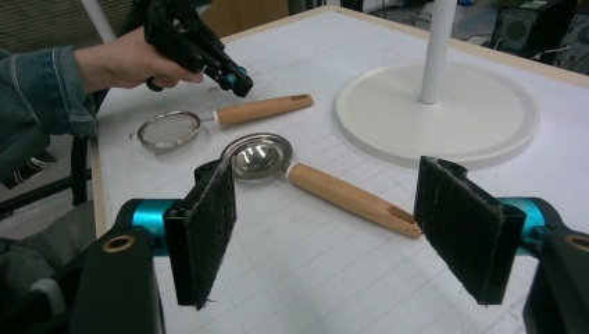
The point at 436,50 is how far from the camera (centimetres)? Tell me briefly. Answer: The estimated depth of the point at 436,50 from the camera is 29.4 cm.
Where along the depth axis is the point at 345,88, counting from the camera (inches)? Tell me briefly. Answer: Seen from the camera, the point at 345,88 lies at a depth of 15.1 in.
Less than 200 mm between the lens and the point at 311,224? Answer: Nope.
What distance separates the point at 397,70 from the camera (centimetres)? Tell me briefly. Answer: Looking through the camera, the point at 397,70 is about 40.1 cm away.
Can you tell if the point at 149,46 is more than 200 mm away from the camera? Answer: Yep.
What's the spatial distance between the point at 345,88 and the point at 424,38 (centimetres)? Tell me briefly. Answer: Straight-line distance, the point at 345,88 to the point at 424,38: 21.7 cm.
